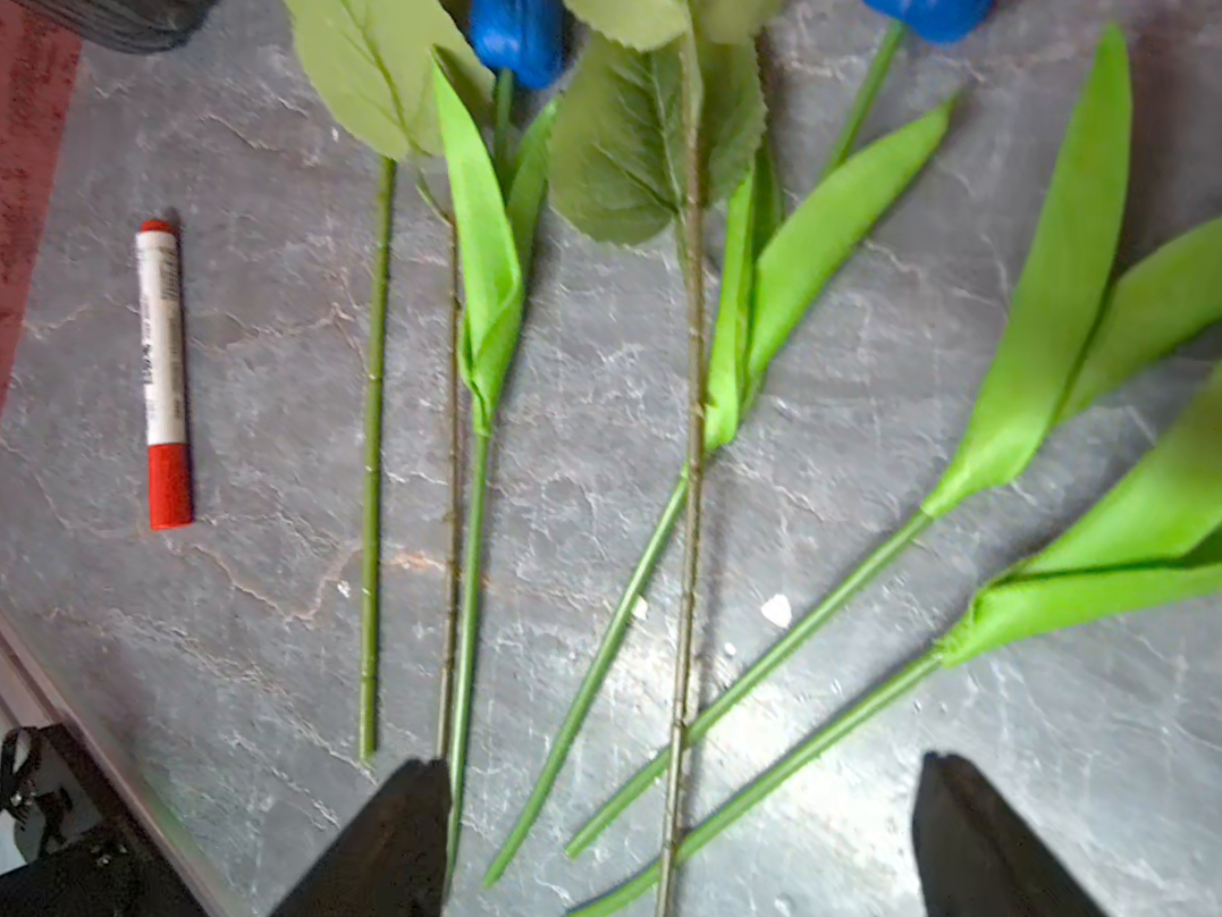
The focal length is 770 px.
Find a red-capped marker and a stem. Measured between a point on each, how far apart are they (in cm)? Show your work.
Red-capped marker: at (159, 242), depth ≈ 38.1 cm
Stem: at (924, 663), depth ≈ 19.5 cm
Offset across the image ≈ 34.5 cm
Depth offset = 38.1 − 19.5 = 18.6 cm
Distance = √(offset across the image² + depth offset²) = √(34.5² + 18.6²) = 39.2 cm
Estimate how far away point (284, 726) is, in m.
0.332
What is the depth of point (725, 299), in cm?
22.6
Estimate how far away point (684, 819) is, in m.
0.236
